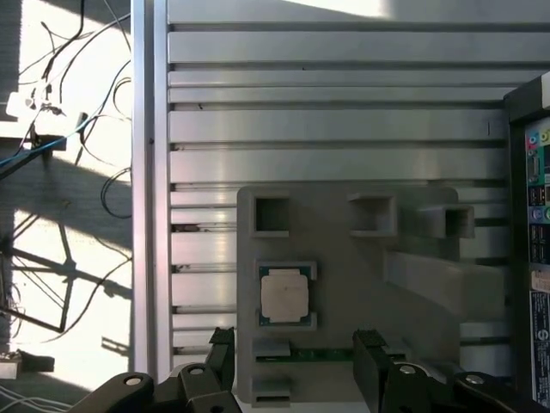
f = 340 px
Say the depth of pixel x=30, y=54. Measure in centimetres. 113.9
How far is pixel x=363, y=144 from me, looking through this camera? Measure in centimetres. 33.6
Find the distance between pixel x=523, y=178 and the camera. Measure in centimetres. 32.0
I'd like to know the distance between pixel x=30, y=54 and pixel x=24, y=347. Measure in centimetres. 98.2
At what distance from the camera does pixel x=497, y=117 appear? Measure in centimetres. 34.1
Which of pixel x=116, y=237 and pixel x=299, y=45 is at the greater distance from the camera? pixel x=116, y=237
